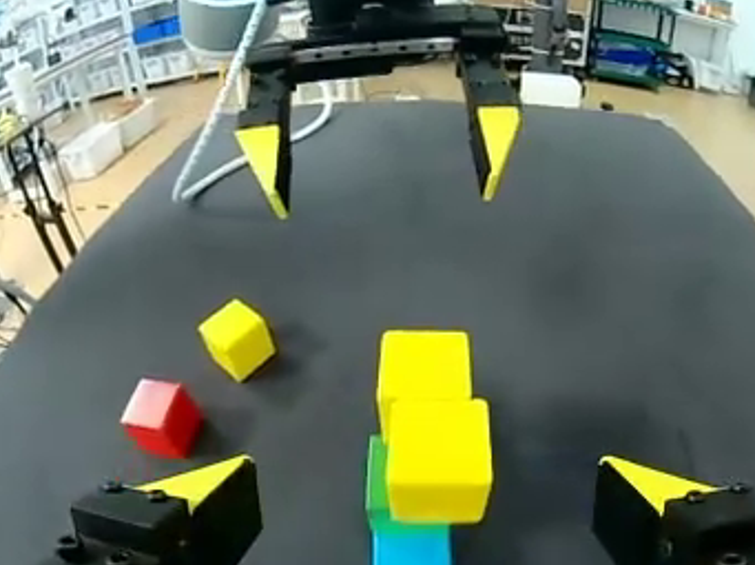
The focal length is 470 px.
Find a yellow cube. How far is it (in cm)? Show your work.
Location: (437, 448)
Edge pixels: (388, 461), (490, 461)
Size in pixels = 490 − 388 = 102 px
True size ≈ 2.9 cm
Distance = focal length × true size ÷ size in pixels = 470 × 2.9 ÷ 102 = 13.4 cm
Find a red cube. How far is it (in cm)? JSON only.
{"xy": [160, 422], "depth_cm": 19.7}
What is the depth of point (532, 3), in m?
2.193
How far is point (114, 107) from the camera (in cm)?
273.9
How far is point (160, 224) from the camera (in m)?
0.386
